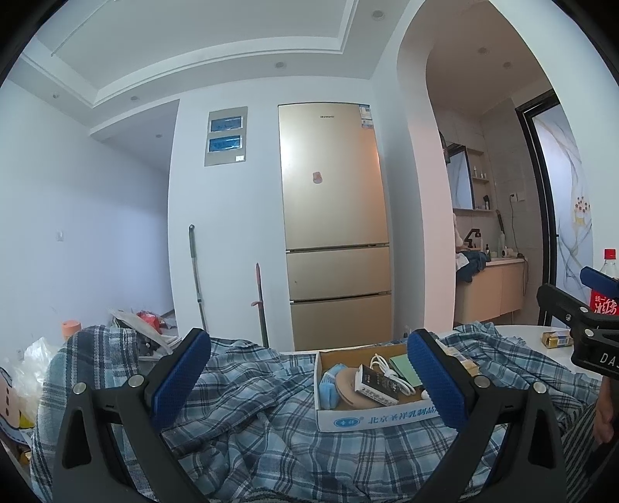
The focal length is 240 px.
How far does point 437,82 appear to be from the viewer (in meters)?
1.366

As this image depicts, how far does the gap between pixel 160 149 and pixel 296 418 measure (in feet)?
11.257

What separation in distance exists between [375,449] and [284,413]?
0.139 m

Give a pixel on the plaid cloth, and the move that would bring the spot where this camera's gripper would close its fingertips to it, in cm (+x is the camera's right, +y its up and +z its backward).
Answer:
(252, 426), offset (-7.8, -19.0, -12.9)

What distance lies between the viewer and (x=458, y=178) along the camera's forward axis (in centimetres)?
179.9

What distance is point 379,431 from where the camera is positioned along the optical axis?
23.3 centimetres

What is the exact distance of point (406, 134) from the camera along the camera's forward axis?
127.7cm

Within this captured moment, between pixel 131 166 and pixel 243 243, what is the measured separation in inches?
95.95

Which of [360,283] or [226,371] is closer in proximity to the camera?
[226,371]

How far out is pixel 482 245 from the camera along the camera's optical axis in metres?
1.655

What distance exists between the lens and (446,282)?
128.1cm

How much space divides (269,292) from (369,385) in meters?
1.431

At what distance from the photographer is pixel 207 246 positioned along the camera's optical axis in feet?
5.316

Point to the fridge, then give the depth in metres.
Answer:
[333, 217], 1.150 metres

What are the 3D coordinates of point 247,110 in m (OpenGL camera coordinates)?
(-0.501, 1.205, -1.588)

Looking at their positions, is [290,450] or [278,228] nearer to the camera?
[290,450]

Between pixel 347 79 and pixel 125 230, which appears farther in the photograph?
pixel 125 230

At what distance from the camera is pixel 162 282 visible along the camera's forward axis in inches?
126.36

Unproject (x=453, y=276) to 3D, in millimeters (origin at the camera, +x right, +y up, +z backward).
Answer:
(892, -98, -1283)
